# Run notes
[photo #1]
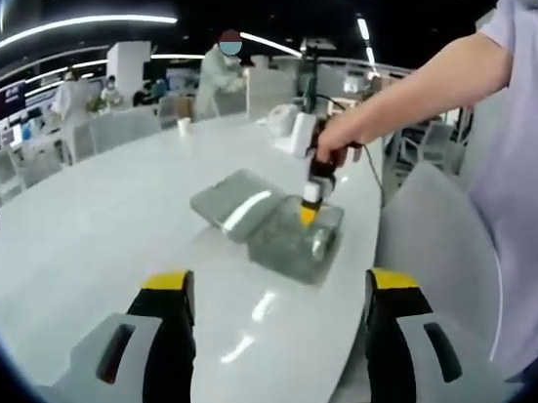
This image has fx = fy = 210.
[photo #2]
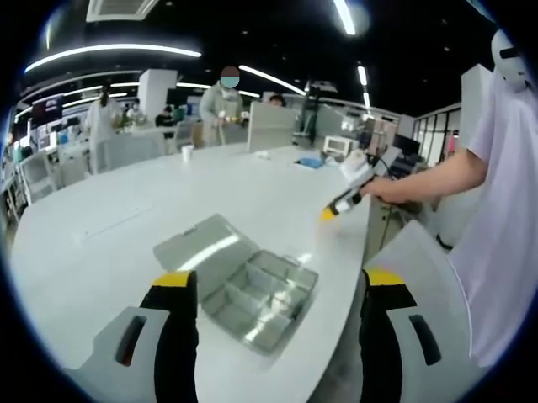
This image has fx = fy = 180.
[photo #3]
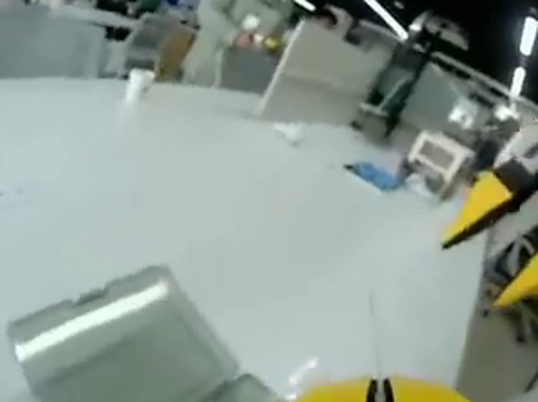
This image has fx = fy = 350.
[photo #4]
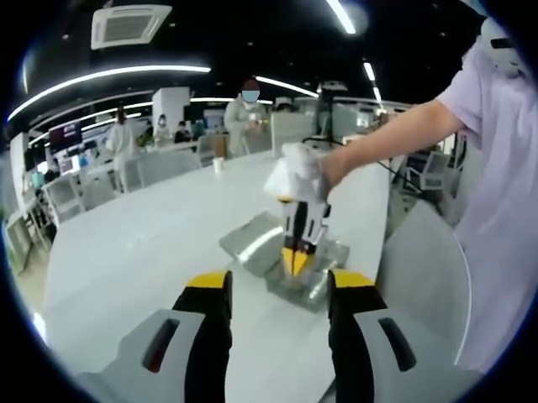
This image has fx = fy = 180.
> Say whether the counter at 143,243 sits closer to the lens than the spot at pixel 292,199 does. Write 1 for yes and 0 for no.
0
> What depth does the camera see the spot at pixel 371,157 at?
about 25.9cm
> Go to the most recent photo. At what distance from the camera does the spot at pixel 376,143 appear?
about 24.6cm
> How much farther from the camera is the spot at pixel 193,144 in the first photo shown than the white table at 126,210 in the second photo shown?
44.0cm
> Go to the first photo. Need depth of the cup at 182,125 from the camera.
about 98.9cm
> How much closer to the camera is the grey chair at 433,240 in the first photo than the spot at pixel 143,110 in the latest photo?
360.0cm
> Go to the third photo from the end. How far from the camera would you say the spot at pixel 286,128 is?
about 157.0cm
